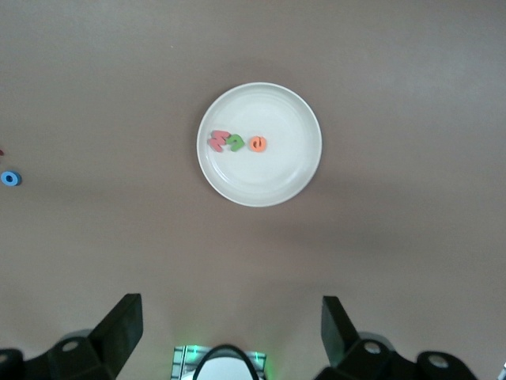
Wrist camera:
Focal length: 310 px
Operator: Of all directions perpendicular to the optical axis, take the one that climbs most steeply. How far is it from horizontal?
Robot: about 19 deg
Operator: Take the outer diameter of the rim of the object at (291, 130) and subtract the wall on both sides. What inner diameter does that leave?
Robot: about 19.0 cm
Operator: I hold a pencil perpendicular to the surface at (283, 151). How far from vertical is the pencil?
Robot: about 1 deg
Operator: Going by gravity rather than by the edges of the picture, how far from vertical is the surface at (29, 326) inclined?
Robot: about 90 deg
